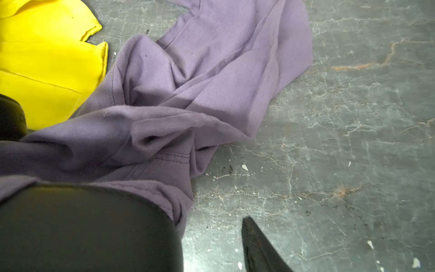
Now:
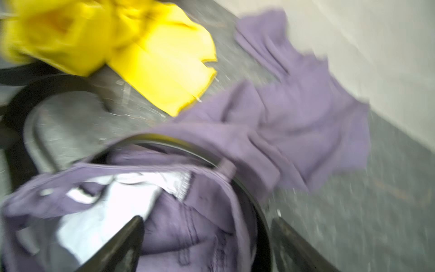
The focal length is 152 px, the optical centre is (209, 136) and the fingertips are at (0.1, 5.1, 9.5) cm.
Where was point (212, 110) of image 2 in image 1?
[104, 100]
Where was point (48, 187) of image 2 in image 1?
out of view
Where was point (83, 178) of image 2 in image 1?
out of view
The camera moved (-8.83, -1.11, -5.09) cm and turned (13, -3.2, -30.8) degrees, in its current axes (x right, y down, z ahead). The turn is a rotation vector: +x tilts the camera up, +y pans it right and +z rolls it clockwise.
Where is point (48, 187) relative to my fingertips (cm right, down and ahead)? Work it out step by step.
Same point in image 1: out of view, so can't triangulate
Depth ≈ 16.0 cm
Right of the camera ≈ -17.0 cm
Down from the camera ≈ 5.0 cm
From the fingertips = (right, down, depth) - fingertips = (-17.0, 5.0, 16.0) - (0.1, 5.1, 9.5) = (-17.1, -0.1, 6.5) cm
Between the fingers? no
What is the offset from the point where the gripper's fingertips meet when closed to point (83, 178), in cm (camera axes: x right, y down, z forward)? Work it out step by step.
Same point in image 1: out of view, so can't triangulate
Depth ≈ 16.6 cm
Right of the camera ≈ -13.7 cm
Down from the camera ≈ 4.3 cm
From the fingertips = (right, down, depth) - fingertips = (-13.7, 4.3, 16.6) - (0.1, 5.1, 9.5) = (-13.8, -0.8, 7.1) cm
Between the fingers? no
